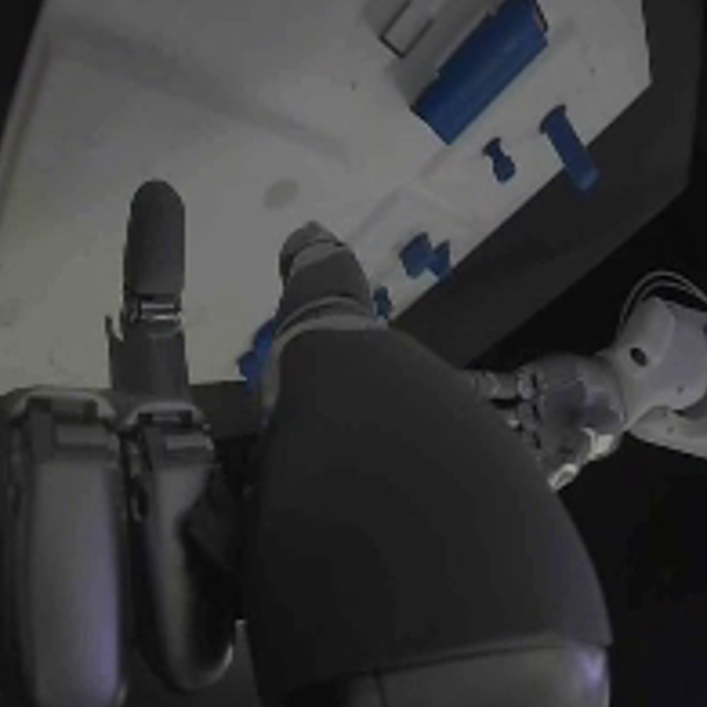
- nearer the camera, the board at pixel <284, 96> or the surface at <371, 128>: board at pixel <284, 96>
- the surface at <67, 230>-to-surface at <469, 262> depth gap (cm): 29
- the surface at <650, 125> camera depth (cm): 43
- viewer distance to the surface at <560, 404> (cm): 44
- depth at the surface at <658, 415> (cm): 46
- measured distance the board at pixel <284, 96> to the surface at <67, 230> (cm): 11
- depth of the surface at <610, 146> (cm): 43
